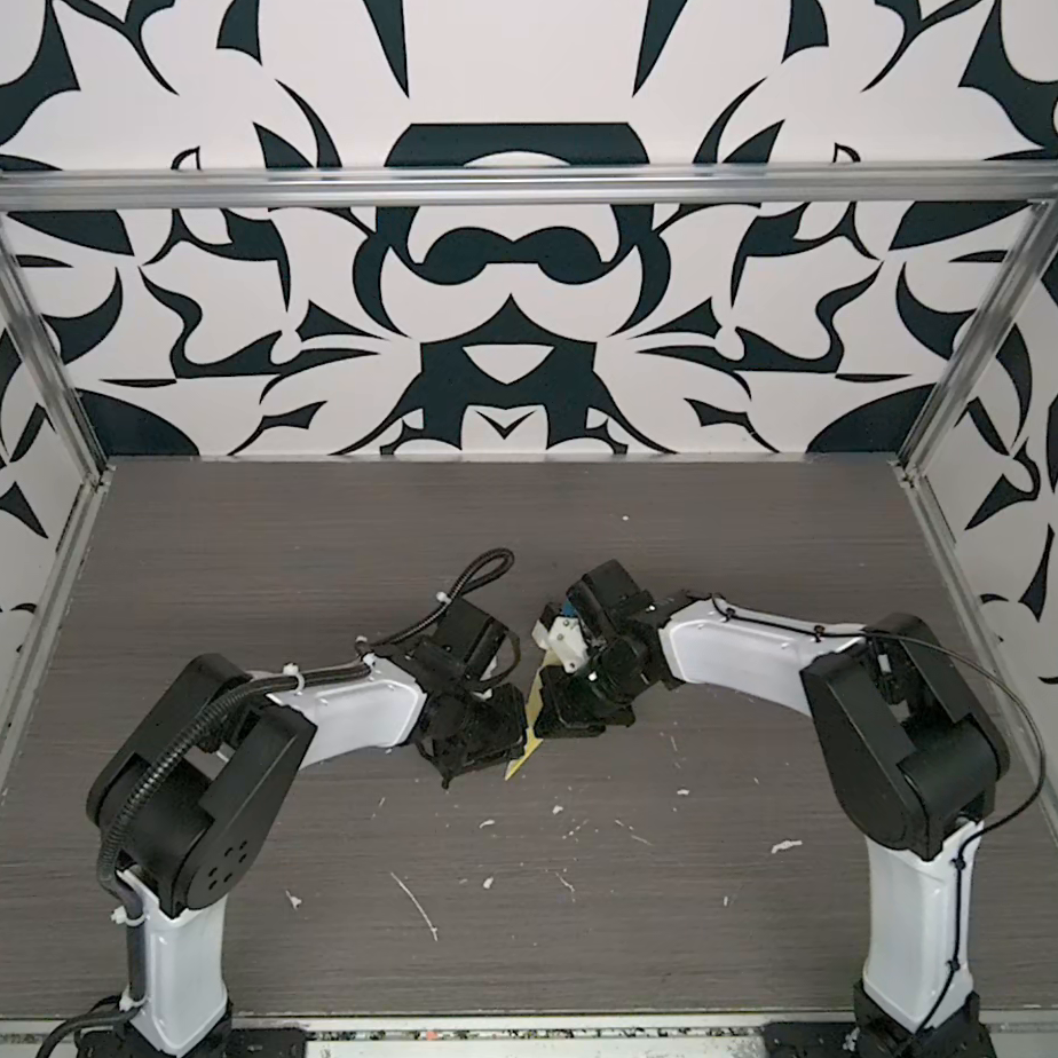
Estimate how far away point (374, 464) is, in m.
1.27
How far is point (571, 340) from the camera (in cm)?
114.5
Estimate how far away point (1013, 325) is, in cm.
108.2
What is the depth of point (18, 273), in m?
1.04
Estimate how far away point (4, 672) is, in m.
1.07
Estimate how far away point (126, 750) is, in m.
0.53
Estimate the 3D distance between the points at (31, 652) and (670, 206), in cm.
95.1
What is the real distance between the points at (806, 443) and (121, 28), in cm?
100.9
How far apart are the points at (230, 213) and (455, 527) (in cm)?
51.8
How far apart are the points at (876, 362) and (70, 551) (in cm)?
113.4
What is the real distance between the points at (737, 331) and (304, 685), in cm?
82.8
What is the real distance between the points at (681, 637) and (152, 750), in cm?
41.6
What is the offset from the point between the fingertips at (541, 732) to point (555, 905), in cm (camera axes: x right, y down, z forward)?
0.5, 14.6, -11.6
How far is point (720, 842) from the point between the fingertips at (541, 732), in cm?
21.7
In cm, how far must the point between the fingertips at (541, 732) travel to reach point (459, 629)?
24.0
